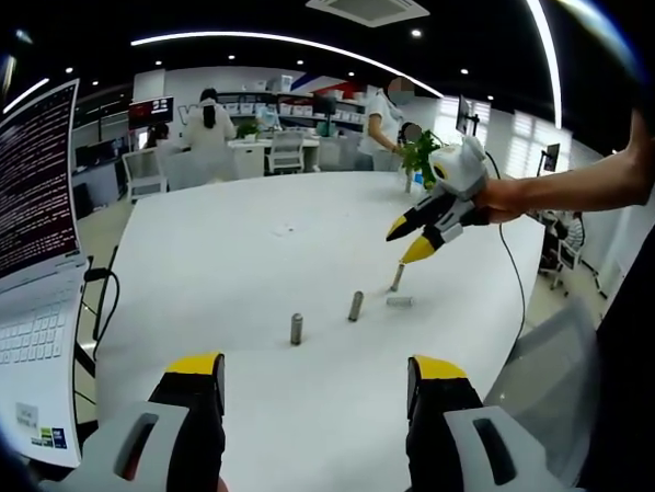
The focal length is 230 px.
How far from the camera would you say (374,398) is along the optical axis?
246mm

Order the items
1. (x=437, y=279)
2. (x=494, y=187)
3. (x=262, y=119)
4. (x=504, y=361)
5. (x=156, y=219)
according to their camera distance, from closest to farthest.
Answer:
(x=494, y=187), (x=504, y=361), (x=437, y=279), (x=156, y=219), (x=262, y=119)

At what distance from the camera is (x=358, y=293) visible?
0.342 meters

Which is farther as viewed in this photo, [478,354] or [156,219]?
[156,219]

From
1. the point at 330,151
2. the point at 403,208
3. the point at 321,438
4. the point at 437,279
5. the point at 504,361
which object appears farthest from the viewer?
the point at 330,151

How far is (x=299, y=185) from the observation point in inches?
40.68

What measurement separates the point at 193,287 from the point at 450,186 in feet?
1.539

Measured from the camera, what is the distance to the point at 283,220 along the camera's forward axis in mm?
675

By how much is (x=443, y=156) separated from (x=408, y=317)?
27.2 centimetres

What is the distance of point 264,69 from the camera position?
4.407m

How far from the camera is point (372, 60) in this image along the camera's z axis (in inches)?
144.49

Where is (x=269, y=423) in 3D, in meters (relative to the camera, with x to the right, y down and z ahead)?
(-0.065, 0.204, 0.203)

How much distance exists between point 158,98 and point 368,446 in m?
3.607

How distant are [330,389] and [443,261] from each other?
0.458 metres

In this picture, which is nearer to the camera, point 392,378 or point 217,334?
point 392,378

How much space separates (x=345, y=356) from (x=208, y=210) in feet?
2.117

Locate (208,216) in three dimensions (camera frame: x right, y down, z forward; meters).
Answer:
(-0.377, -0.096, 0.665)

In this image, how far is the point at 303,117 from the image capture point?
17.096 ft

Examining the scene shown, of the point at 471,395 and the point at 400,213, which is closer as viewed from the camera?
the point at 471,395

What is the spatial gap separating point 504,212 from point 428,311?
0.228m

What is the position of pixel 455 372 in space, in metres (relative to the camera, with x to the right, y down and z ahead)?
(0.057, 0.055, 0.080)

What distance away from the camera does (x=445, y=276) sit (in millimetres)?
501

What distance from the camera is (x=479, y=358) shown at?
296mm
